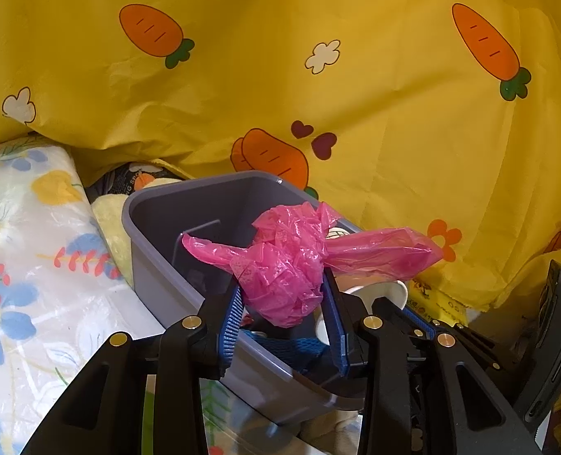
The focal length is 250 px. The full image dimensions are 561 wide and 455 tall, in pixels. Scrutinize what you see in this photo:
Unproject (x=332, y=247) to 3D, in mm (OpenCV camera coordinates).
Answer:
(26, 10, 123)

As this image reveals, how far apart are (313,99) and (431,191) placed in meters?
0.233

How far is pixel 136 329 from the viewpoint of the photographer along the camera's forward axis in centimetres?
16.9

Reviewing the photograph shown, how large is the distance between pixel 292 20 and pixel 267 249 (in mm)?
432

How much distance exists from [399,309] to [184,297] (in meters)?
0.146

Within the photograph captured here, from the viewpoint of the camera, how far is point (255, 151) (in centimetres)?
43.5

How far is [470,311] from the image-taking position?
34.5 centimetres

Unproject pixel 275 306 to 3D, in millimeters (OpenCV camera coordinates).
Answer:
(-2, 36, 111)

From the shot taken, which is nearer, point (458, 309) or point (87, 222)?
point (87, 222)

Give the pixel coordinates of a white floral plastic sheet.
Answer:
[19, 266]

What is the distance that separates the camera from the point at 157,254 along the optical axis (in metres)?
0.140

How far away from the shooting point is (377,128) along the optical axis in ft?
1.136

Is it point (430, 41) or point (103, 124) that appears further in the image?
point (103, 124)

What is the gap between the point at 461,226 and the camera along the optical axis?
31.9cm

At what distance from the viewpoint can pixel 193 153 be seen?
512mm

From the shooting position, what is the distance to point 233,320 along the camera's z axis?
0.284 ft

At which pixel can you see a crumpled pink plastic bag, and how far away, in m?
[286,266], 0.106 m

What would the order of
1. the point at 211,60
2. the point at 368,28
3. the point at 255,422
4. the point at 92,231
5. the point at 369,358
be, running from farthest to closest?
the point at 211,60 > the point at 368,28 > the point at 92,231 > the point at 255,422 > the point at 369,358

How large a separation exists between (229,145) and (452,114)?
0.390 metres
